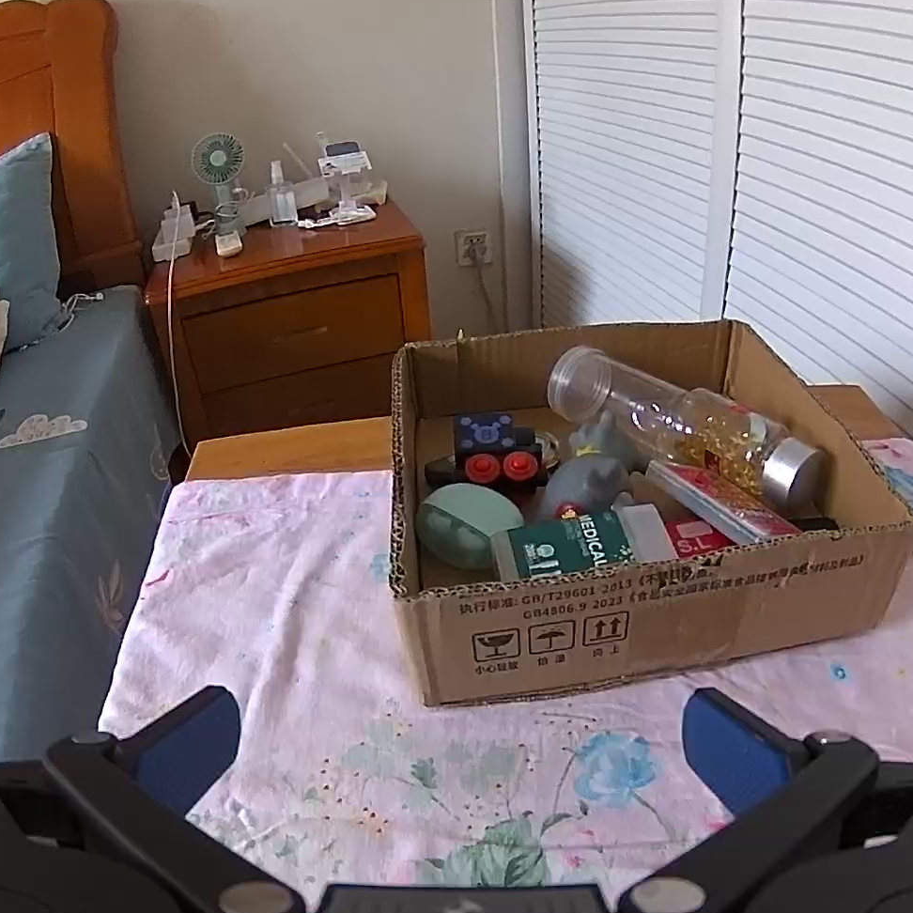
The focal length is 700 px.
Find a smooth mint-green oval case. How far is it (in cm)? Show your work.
Location: (468, 525)
Edges: (440, 559), (488, 489)
Apparent size = √((488 - 440)² + (559 - 489)²) = 85 px
Actual size ≈ 4.7 cm
Distance = focal length · actual size / apparent size = 700 · 4.7 / 85 = 38.7 cm
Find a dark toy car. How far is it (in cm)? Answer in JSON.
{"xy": [499, 453], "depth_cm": 39.8}
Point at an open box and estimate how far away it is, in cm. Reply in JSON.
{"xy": [649, 622], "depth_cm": 30.1}
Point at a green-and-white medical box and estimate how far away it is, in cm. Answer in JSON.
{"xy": [564, 551], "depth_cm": 32.4}
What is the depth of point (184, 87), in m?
1.121
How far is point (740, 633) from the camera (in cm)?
31.4
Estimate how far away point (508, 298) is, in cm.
164.2
